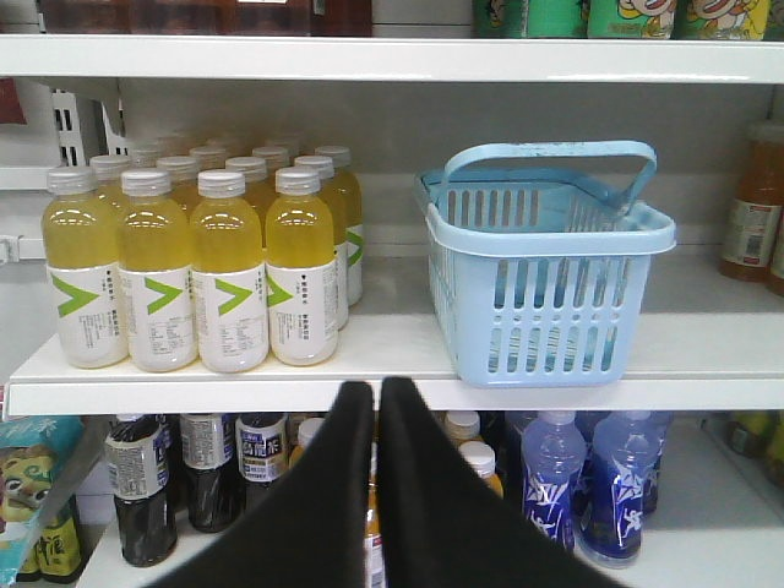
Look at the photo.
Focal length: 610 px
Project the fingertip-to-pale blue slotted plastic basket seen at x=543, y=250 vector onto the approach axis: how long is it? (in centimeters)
33.9 cm in the pointing direction.
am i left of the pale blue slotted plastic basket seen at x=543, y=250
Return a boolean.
True
